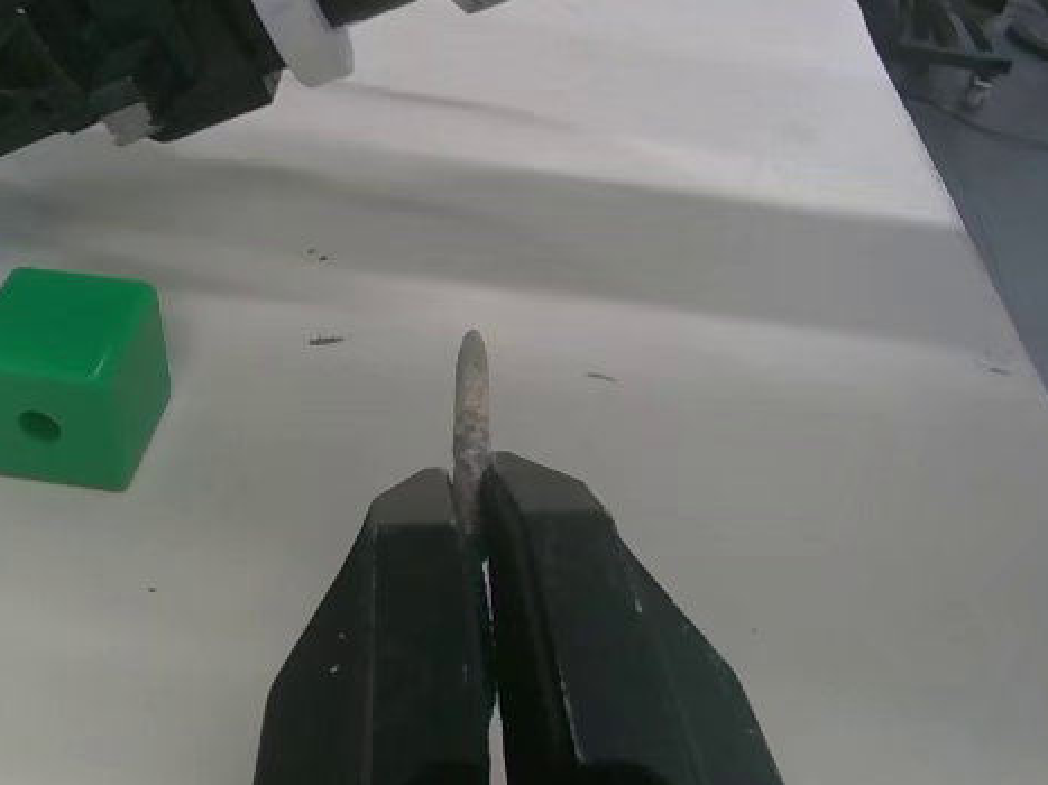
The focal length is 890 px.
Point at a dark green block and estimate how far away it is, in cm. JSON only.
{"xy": [57, 377], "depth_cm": 15.0}
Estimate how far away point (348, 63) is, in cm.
18.1
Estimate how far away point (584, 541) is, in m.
0.076
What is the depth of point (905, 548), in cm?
16.8
